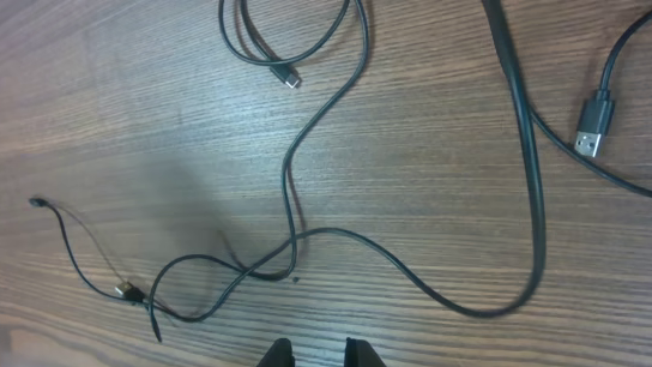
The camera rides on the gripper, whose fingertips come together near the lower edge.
With respect to the gripper, is the small plug @ (595, 121) located on the left or on the right? right
how far forward must the claw go to be level with the small plug @ (595, 121) 13.6 cm
